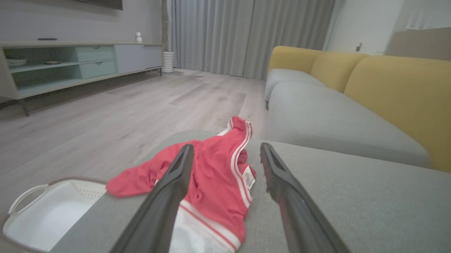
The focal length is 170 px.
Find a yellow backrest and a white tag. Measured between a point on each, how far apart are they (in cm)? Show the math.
Yellow backrest: at (400, 85), depth ≈ 88.7 cm
White tag: at (248, 176), depth ≈ 28.6 cm
Difference across the image ≈ 96.4 cm
Depth difference = 88.7 - 28.6 = 60.1 cm
Total distance = √(difference across the image² + depth difference²) = √(96.4² + 60.1²) = 113.6 cm
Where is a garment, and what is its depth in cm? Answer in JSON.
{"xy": [209, 226], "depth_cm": 23.2}
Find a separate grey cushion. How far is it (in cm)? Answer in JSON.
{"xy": [320, 120], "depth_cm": 71.3}
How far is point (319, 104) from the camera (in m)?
0.92
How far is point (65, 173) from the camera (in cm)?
76.8
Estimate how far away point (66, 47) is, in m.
1.44
